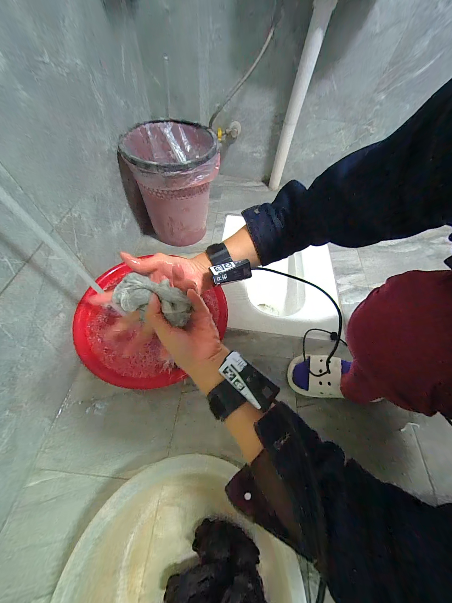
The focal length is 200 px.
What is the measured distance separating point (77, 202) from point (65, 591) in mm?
636

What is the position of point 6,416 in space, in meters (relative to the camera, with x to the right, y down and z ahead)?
(-0.381, 0.199, 0.346)

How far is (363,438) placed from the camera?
46.7 centimetres

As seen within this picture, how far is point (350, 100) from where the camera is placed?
29.47 inches

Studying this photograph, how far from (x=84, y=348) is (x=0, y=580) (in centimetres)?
39.0

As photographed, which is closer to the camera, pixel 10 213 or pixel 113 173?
pixel 10 213

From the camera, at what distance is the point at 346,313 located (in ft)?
2.217

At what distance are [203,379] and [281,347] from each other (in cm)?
39.1

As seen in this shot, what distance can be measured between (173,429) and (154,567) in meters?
0.212

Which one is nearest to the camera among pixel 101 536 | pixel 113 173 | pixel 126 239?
pixel 101 536

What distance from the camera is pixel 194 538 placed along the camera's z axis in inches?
14.82

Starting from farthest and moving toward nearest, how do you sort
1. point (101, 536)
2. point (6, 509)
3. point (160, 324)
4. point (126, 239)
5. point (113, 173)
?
point (126, 239), point (113, 173), point (6, 509), point (101, 536), point (160, 324)

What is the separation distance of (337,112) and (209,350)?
3.473ft

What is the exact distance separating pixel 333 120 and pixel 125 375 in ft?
3.800

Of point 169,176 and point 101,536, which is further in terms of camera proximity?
point 169,176

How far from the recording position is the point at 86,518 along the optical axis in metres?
0.383

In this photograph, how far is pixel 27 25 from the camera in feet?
0.992

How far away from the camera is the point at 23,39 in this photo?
0.303 metres

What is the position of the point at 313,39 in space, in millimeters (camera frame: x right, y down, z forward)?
(261, -785, 598)

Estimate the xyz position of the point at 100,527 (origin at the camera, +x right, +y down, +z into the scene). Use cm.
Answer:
(-18.6, 33.4, 29.6)

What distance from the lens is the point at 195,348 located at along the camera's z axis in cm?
27.1

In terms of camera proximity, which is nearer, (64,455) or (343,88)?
(64,455)

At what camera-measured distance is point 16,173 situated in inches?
12.23
